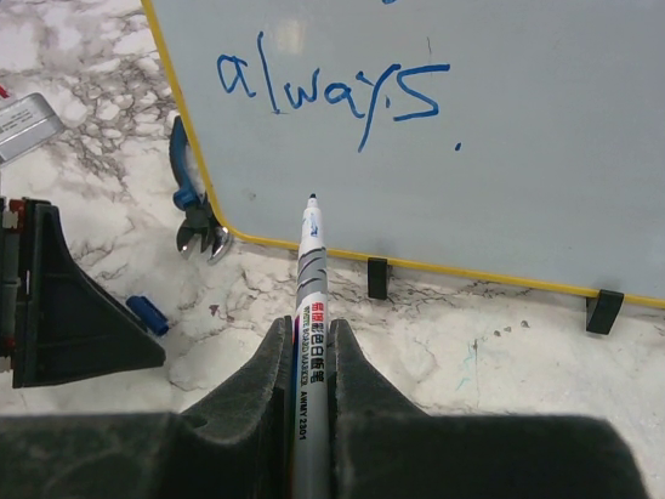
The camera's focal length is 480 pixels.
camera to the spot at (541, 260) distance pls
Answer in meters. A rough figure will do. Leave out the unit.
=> 0.28
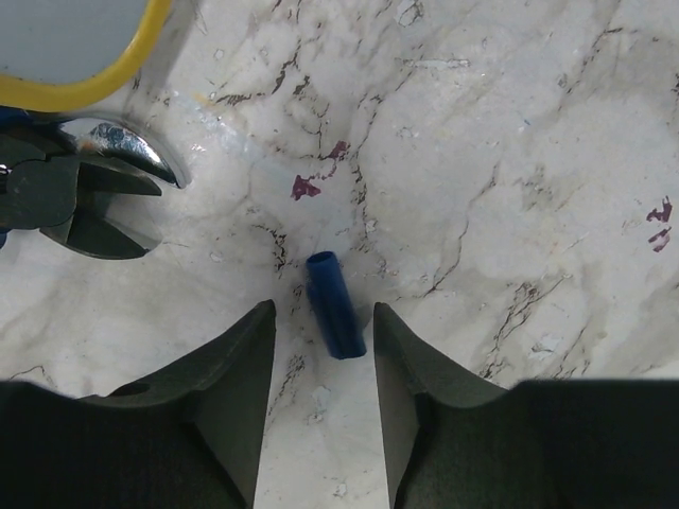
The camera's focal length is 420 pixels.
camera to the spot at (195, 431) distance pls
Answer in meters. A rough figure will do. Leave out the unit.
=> 0.07
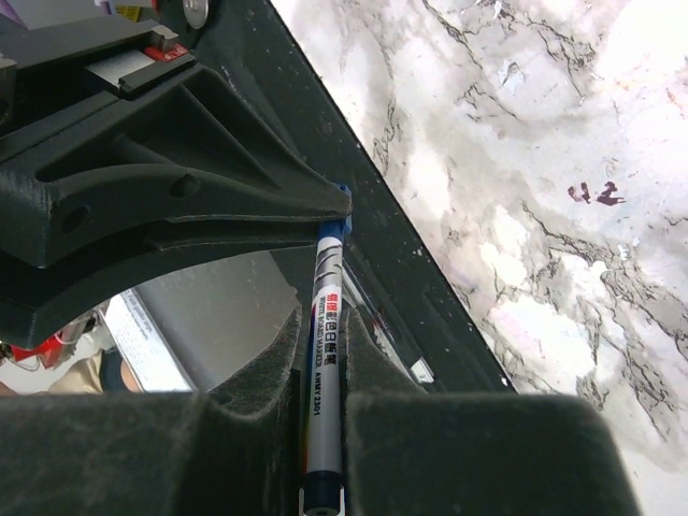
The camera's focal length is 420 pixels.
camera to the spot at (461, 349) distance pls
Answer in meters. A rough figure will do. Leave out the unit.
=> 0.25
